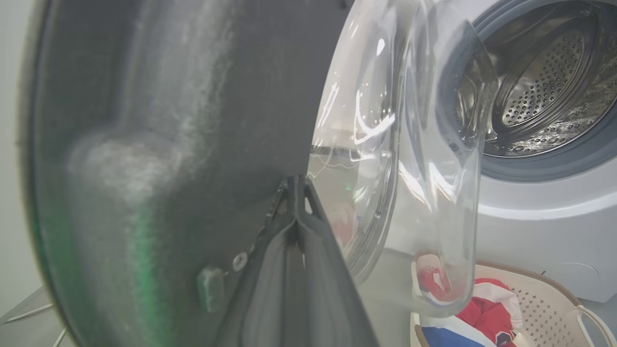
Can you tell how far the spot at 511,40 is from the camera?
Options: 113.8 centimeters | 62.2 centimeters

62.2 centimeters

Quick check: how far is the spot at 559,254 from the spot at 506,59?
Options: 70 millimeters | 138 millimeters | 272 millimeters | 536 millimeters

536 millimeters

